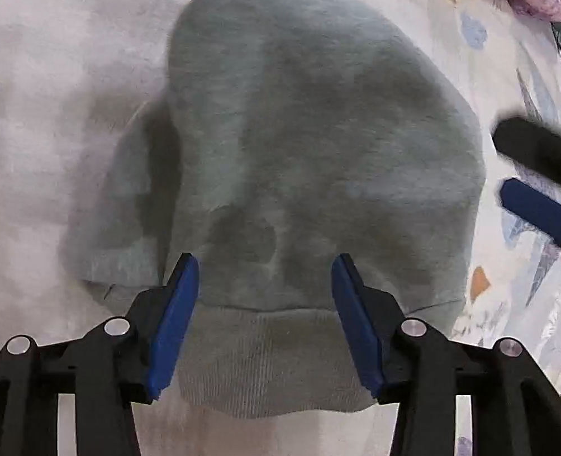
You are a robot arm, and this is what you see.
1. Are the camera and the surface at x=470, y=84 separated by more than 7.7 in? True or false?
true
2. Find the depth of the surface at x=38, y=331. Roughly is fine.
18 cm
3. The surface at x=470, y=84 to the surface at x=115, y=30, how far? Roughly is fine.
40 cm
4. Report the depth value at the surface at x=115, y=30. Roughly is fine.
19 cm
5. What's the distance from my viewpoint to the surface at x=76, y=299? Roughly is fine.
19 cm
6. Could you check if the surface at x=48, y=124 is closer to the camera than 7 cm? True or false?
false
